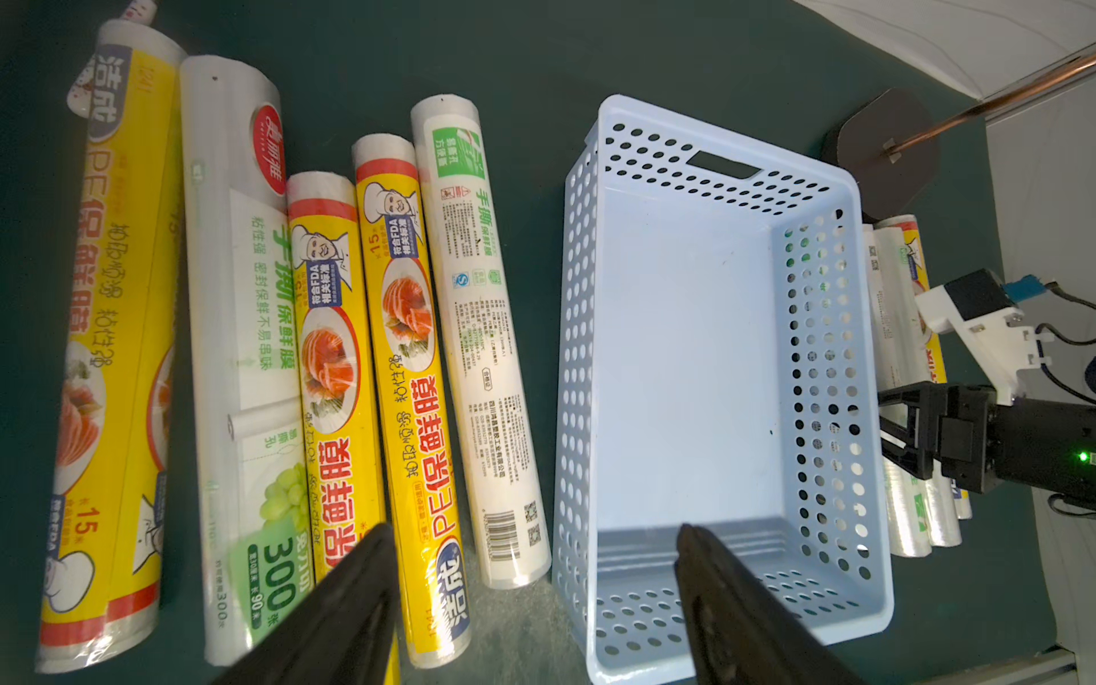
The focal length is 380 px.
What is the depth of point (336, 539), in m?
0.207
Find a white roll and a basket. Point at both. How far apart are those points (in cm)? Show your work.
White roll: at (458, 203), depth: about 24.7 cm
Basket: at (717, 426), depth: about 34.0 cm
Offset in the image plane: about 26.1 cm
Depth offset = 34.0 - 24.7 = 9.3 cm
Total distance = sqrt(offset in the image plane^2 + depth offset^2) = sqrt(26.1^2 + 9.3^2) = 27.7 cm
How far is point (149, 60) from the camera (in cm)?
21.1
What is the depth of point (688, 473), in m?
0.325
